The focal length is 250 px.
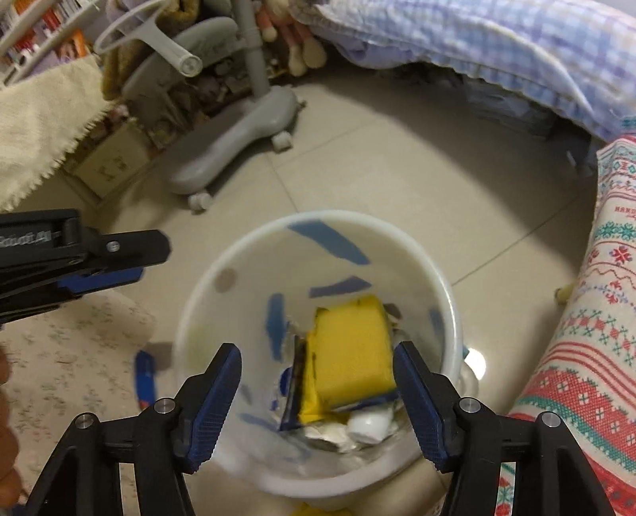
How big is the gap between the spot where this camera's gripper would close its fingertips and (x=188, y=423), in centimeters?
7.5

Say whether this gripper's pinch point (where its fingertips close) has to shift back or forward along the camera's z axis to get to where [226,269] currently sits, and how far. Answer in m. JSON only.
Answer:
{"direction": "forward", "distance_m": 0.093}

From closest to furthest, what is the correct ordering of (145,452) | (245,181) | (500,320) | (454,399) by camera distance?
1. (145,452)
2. (454,399)
3. (500,320)
4. (245,181)

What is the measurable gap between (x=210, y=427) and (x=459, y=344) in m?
0.123

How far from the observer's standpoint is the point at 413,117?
0.835m

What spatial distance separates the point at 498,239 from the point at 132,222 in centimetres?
128.7

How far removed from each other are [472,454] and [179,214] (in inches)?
40.97

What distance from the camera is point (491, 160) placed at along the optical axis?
2.026ft

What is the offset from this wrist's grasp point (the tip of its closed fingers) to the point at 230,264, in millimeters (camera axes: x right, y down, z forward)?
(-71, -36, 95)

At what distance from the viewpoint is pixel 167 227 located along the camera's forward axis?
2.911 ft

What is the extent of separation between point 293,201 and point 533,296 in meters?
0.639

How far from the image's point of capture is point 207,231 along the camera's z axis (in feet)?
2.596

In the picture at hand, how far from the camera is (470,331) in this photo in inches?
16.35

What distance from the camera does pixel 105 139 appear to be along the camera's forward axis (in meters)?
0.869

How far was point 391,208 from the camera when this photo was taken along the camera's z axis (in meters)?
0.625

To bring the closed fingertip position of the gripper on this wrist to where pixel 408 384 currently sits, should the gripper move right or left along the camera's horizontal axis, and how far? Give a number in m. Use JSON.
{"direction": "right", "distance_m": 0.036}

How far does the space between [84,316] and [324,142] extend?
2.851ft

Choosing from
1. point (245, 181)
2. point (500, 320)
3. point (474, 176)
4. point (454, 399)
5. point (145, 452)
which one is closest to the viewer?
point (145, 452)

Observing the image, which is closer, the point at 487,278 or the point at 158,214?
the point at 487,278

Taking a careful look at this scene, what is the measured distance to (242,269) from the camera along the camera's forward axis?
0.236 meters

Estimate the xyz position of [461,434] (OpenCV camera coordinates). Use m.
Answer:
(0.044, 0.051, 0.061)

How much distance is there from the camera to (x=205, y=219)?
0.832 m

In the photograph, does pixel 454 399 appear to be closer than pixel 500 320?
Yes

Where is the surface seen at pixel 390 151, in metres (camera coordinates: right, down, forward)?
(0.234, -0.339, 0.753)

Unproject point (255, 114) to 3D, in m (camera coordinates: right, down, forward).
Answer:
(-0.210, -0.549, 0.885)

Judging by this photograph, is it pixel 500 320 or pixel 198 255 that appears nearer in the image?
pixel 500 320

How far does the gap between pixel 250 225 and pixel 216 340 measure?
576mm
